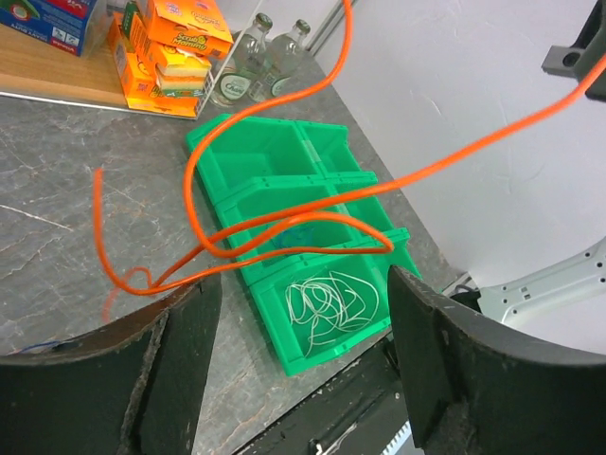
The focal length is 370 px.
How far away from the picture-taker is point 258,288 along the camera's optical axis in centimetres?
46.4

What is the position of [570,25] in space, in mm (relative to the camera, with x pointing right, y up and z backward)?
(474, 368, -666)

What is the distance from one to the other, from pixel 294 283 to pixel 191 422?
0.429 meters

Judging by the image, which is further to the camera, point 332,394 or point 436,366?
point 332,394

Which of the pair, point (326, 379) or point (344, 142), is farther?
point (344, 142)

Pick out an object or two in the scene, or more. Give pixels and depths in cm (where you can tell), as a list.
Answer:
- orange cable [284,245]
- green bin [275,152]: 64.7 cm

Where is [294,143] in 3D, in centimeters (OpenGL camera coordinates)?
(-2.3, 14.0, -61.4)

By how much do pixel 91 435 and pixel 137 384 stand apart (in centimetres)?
1.3

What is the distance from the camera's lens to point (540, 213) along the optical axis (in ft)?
2.487

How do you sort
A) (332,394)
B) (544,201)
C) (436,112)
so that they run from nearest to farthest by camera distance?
(332,394), (544,201), (436,112)

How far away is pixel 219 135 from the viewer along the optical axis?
0.554 metres

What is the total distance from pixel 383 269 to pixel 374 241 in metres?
0.123

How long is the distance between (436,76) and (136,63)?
0.632m

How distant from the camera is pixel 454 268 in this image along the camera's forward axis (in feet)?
2.943

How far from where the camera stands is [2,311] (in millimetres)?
332

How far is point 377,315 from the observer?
1.780ft

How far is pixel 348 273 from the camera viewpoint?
1.860ft

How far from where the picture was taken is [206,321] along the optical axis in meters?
0.128
